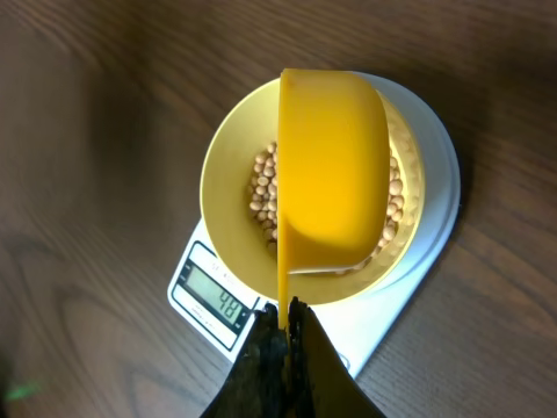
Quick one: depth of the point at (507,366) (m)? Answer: 0.218 m
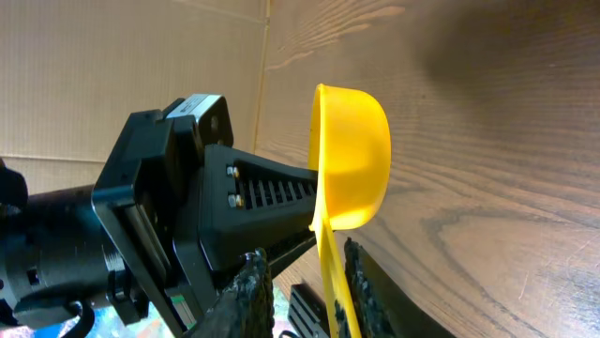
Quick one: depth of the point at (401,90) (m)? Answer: 0.319 m
